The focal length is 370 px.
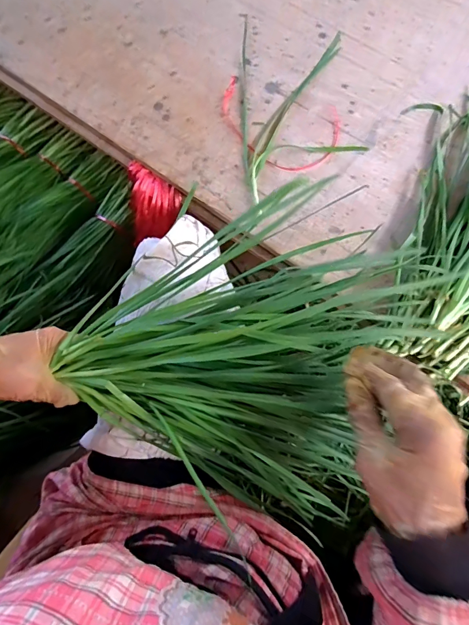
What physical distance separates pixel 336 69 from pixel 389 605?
0.618m

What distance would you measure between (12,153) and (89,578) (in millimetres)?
712

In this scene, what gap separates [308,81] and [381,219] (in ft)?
0.765

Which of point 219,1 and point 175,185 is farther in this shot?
point 219,1

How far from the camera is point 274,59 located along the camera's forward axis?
54.2 centimetres

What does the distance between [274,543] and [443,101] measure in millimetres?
620

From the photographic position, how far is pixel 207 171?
1.623 feet

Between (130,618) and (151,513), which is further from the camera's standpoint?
(151,513)

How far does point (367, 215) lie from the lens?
0.480 meters

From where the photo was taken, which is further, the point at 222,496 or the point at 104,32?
the point at 104,32

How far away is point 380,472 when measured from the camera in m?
0.243

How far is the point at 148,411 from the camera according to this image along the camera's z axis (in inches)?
13.76

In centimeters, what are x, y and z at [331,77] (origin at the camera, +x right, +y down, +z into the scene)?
(14.0, -33.8, 53.0)

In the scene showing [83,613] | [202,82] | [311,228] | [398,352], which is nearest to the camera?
[83,613]

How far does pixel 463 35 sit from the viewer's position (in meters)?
0.561

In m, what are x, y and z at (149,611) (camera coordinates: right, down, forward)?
(-0.055, 0.193, 0.237)

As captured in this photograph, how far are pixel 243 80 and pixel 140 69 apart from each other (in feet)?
0.502

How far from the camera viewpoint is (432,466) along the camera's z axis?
22.5cm

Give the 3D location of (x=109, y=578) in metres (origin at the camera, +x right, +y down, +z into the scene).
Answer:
(-0.084, 0.179, 0.248)

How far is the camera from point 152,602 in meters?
0.245

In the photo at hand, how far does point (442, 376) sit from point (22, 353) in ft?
1.375

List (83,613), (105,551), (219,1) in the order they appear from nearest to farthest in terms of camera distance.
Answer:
(83,613) → (105,551) → (219,1)

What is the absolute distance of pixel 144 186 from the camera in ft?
1.658
